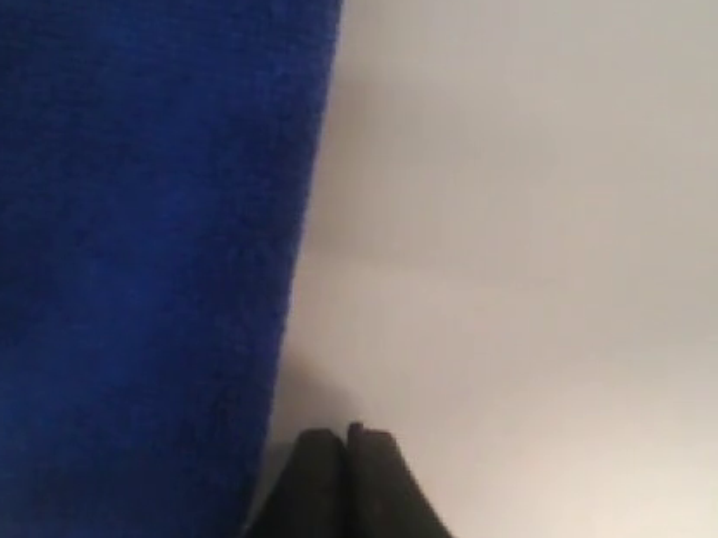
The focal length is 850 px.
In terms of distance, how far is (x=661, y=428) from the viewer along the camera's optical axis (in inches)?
5.07

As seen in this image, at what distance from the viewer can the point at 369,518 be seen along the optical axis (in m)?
0.09

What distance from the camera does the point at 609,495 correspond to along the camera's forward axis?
12.9 cm

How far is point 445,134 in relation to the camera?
4.55 inches

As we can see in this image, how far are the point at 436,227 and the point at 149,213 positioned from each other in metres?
0.04

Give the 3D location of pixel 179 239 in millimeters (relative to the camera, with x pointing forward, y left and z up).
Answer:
(102, 22, 4)

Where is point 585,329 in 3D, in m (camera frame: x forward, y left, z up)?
(0.124, -0.033, -0.009)

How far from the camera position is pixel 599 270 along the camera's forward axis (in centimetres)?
12.3

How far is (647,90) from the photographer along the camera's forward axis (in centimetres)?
12.0

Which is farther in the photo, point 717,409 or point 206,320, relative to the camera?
point 717,409

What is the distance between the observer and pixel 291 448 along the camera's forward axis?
4.75 inches

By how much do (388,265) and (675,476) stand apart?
5.5 centimetres

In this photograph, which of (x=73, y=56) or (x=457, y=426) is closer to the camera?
(x=73, y=56)

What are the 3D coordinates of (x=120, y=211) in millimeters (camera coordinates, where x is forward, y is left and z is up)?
(101, 29, 7)

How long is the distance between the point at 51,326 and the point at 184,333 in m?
0.02

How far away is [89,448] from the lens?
103 millimetres

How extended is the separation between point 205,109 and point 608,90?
0.183ft

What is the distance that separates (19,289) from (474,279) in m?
0.06

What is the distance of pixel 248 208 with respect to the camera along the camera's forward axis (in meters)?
0.10

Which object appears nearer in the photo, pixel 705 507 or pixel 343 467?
pixel 343 467
